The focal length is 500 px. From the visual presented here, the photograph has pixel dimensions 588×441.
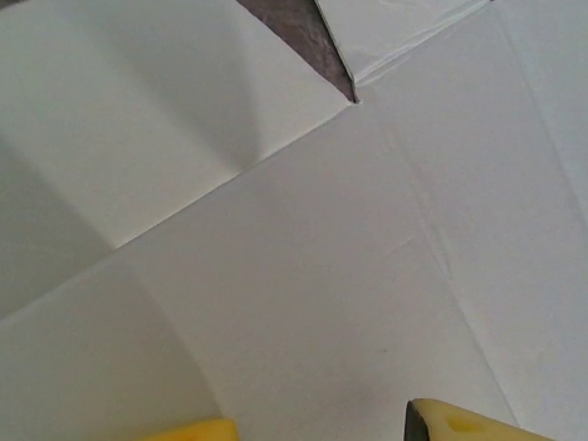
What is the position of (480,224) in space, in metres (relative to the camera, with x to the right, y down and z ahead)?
(0.041, 0.001, 0.107)

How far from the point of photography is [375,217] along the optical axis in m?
0.100

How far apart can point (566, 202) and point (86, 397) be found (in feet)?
0.360

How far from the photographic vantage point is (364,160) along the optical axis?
0.322 ft

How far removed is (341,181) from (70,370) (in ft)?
0.195

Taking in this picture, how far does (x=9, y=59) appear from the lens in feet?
0.262

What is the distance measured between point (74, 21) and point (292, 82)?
0.122 ft

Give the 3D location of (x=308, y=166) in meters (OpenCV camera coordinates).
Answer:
(0.003, -0.010, 0.095)

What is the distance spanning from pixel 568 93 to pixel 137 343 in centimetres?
10.7

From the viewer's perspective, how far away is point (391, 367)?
0.103 m

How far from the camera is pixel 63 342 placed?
3.33 inches

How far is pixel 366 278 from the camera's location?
100 millimetres

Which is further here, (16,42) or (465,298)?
(465,298)

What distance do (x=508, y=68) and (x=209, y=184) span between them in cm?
6.9

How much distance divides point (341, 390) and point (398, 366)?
0.045ft

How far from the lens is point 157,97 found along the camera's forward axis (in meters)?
0.087

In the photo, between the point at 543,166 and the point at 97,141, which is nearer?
the point at 97,141

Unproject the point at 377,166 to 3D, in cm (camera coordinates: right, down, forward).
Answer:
(1.7, -1.1, 9.9)

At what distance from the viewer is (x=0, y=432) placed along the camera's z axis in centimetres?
8.3

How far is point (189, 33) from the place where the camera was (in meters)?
0.087
